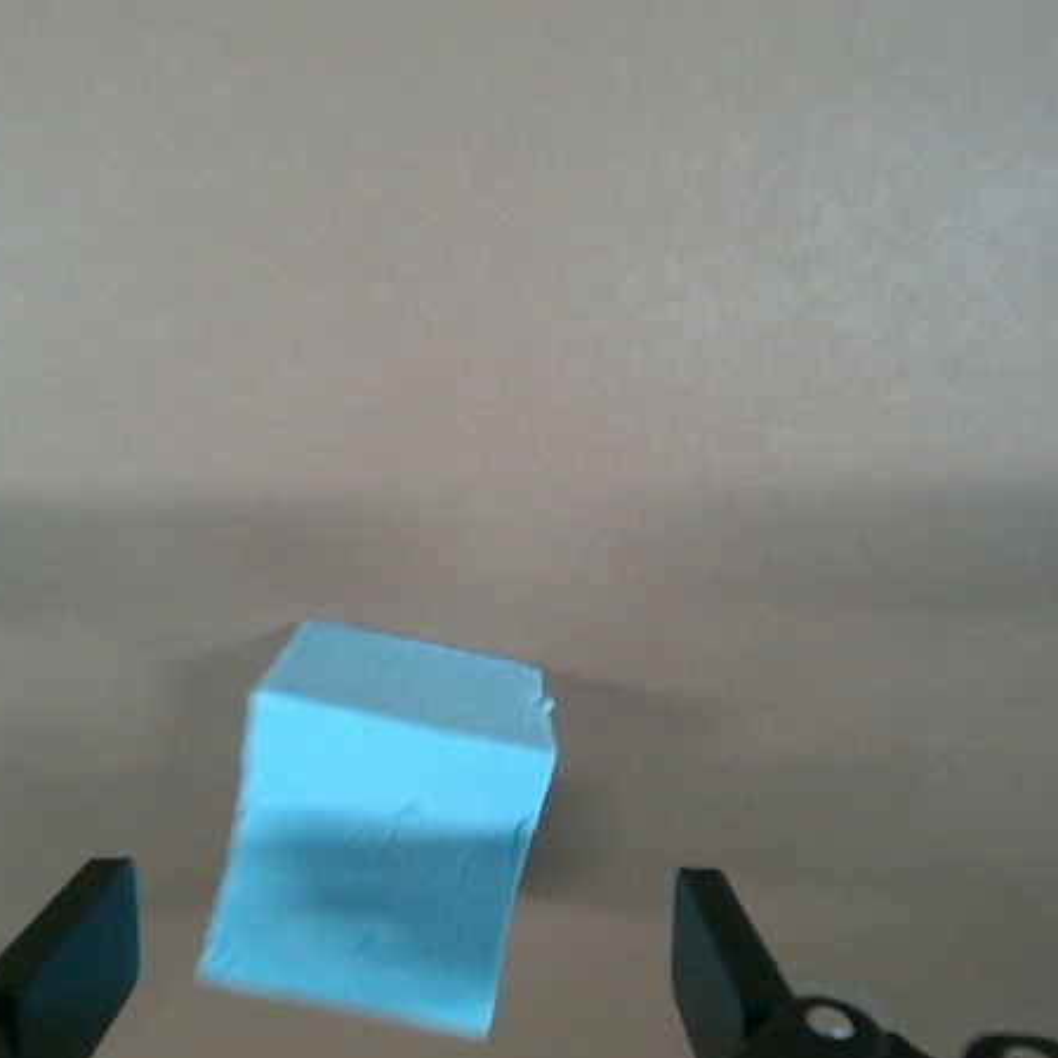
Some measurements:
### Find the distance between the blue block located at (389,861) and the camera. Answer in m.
~0.173 meters

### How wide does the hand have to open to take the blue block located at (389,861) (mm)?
~56 millimeters

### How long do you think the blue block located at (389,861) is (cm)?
~8.0 centimeters

